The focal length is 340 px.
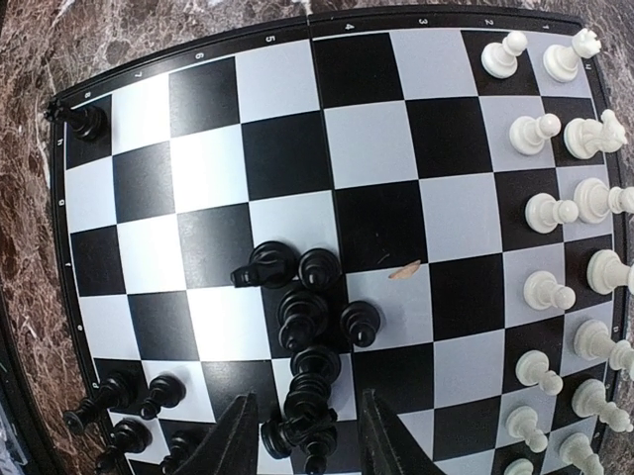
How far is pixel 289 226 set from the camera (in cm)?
12.6

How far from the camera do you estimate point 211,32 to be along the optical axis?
0.14 m

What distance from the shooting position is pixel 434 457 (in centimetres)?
12.5

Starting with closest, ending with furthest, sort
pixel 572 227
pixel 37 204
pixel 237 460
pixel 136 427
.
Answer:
1. pixel 237 460
2. pixel 572 227
3. pixel 136 427
4. pixel 37 204

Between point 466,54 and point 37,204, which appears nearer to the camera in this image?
point 466,54

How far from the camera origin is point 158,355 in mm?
135

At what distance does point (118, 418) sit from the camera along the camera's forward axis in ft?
0.46

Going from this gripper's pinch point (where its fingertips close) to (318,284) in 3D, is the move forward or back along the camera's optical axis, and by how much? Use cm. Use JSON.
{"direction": "forward", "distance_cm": 2.4}

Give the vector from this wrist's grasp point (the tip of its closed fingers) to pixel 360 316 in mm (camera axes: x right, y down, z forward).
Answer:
(18, -24, 23)

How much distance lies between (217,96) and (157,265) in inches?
2.93

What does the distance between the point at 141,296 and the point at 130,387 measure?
4.8cm

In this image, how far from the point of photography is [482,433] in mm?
122

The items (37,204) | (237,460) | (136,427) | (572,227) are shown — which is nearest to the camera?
(237,460)

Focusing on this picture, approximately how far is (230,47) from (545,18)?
14.8 cm

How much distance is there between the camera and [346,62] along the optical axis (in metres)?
0.12

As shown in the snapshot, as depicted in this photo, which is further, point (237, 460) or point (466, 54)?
point (466, 54)

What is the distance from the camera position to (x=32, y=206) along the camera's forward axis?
6.24 inches

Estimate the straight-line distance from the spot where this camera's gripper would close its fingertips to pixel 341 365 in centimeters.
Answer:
3.2

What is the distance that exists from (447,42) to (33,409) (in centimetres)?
33.4

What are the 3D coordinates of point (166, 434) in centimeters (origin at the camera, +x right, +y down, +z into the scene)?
(-6.9, 9.7, 13.8)

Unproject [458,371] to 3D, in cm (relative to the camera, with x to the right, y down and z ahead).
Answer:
(6.1, 5.4, 12.2)

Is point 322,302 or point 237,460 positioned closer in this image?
point 237,460

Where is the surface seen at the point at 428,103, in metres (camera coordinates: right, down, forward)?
(0.046, -0.052, 0.119)

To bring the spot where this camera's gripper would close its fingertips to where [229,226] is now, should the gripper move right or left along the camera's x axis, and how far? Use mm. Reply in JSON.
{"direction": "left", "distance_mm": 31}

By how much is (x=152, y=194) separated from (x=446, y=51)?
5.34 inches

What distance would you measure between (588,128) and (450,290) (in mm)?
89

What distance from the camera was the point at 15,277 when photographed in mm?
163
